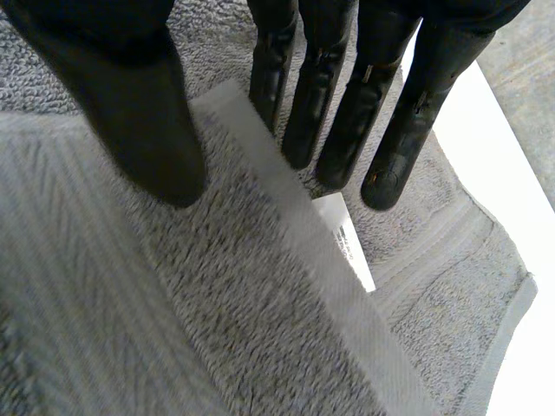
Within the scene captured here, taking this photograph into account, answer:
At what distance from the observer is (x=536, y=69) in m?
0.464

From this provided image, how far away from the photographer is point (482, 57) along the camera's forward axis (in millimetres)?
515

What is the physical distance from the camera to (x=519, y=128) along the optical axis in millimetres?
480

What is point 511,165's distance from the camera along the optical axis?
0.445 metres

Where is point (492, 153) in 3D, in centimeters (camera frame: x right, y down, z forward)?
(28.0, -6.6, 43.5)

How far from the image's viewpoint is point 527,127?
47.3 centimetres

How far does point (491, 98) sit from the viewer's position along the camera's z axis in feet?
1.607

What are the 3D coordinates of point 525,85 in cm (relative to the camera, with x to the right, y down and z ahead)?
(35.1, -16.8, 47.4)

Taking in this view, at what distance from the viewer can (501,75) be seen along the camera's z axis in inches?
19.50

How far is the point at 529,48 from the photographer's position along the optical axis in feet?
1.539

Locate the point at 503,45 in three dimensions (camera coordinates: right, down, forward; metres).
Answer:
(0.334, -0.233, 0.493)

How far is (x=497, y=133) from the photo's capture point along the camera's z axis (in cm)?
45.9
